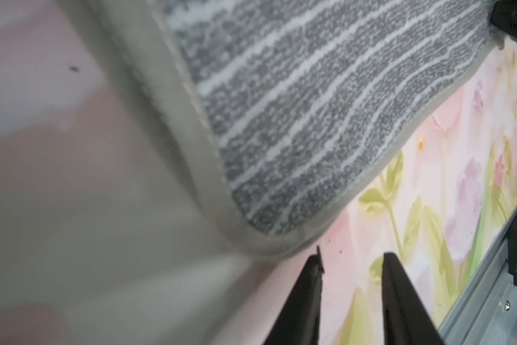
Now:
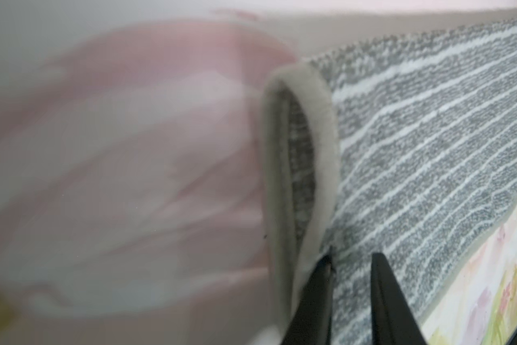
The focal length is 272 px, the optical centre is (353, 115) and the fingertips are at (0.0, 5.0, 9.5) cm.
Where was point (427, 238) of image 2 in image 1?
[367, 88]
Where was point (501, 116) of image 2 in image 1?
out of view
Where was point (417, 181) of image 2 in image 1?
[334, 11]
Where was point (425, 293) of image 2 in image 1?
[375, 147]
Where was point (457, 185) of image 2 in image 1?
[393, 28]
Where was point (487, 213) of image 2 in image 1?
[445, 68]
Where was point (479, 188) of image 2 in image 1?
[429, 38]
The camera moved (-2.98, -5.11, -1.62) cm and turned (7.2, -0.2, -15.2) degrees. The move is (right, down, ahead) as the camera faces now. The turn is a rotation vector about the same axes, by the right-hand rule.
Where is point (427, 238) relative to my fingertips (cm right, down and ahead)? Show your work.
Same point in image 1: (367, 88)
Lens distortion: small, but non-square pixels can throw off triangulation
Depth by eye ≈ 13.3 cm
Right of the camera ≈ 3.6 cm
Down from the camera ≈ 5.6 cm
Offset = (right, down, depth) − fingertips = (3.6, 5.6, 13.3) − (0.0, 5.0, 9.5) = (3.6, 0.6, 3.8) cm
Between the fingers? no
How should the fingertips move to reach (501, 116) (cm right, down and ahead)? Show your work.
Same point in image 1: out of view, so can't triangulate
Depth by eye ≈ 17.2 cm
Right of the camera = (x − centre x) × depth ÷ focal length = (501 − 353) × 17.2 ÷ 272 = 9.4 cm
Down from the camera = (y − centre y) × depth ÷ focal length = (116 − 115) × 17.2 ÷ 272 = 0.1 cm
Offset = (right, down, depth) − fingertips = (9.4, 0.1, 17.2) − (0.0, 5.0, 9.5) = (9.4, -4.9, 7.7) cm
Between the fingers? no
